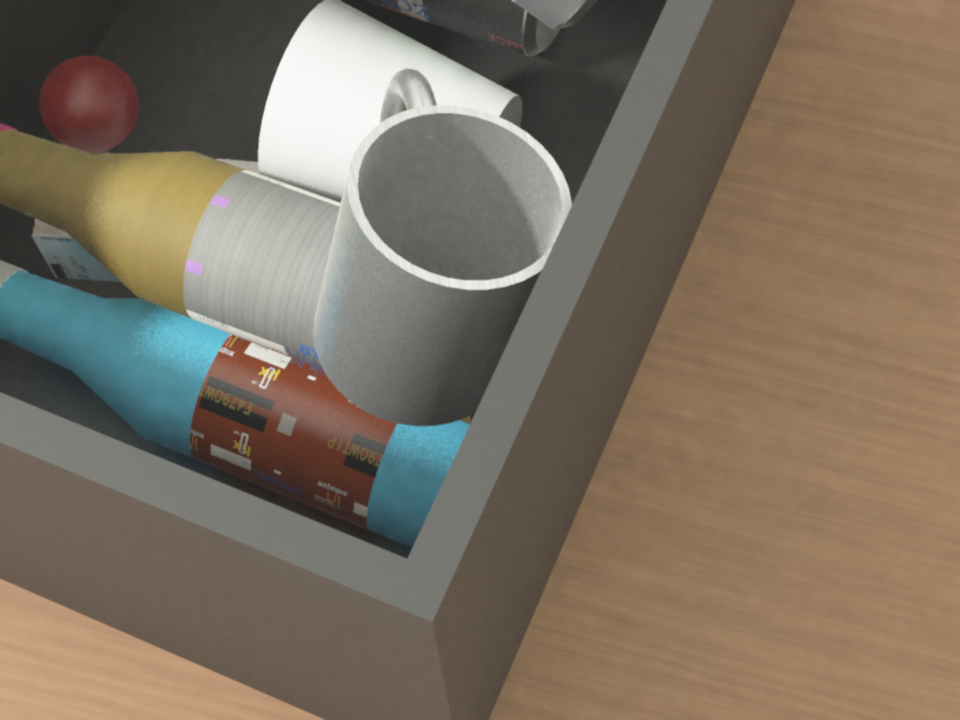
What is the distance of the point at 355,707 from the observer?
0.567m

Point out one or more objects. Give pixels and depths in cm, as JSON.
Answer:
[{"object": "mug", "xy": [445, 224], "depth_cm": 54.6}, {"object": "ball", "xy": [88, 104], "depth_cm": 65.4}]

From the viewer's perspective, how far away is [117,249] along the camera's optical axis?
0.598 m

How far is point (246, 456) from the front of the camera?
24.19 inches

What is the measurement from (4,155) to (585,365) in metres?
0.254

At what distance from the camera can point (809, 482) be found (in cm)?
65.5

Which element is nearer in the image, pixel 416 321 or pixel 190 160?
pixel 416 321

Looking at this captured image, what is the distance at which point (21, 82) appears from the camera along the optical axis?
0.696m

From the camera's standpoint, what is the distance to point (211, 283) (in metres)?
0.587

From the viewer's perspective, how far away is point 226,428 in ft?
2.008

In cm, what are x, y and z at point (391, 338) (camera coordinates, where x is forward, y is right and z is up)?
(49.3, -2.7, 0.7)

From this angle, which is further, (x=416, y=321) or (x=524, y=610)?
(x=524, y=610)

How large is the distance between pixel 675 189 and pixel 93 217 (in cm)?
21.5

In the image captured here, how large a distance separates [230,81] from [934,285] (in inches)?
12.78

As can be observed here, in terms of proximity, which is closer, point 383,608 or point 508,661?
point 383,608

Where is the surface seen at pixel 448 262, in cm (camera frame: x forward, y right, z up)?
(56.3, -1.1, 3.4)

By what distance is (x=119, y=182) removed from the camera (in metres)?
0.600

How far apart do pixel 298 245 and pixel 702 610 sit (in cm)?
21.3
